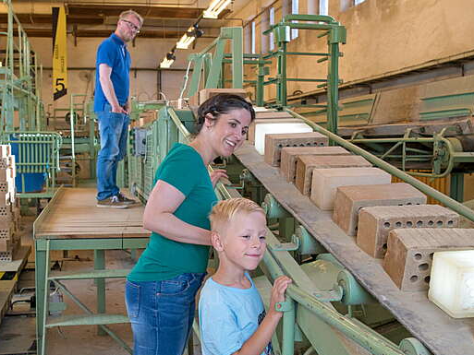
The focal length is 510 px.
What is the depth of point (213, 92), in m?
3.828
